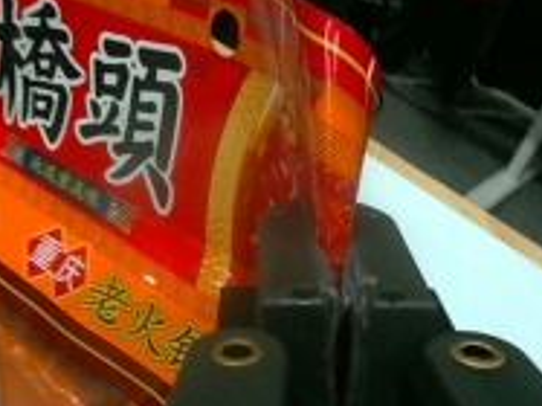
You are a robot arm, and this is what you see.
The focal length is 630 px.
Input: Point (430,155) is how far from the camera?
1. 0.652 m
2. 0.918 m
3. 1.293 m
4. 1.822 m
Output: 4
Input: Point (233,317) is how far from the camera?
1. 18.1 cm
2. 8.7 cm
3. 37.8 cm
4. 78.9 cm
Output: 2
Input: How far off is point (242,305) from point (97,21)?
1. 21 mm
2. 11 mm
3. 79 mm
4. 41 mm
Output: 3
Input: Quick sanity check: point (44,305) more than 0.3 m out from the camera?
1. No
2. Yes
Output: 1
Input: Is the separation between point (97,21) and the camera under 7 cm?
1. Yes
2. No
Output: 2
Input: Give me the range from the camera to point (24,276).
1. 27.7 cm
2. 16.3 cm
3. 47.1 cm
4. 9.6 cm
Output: 2
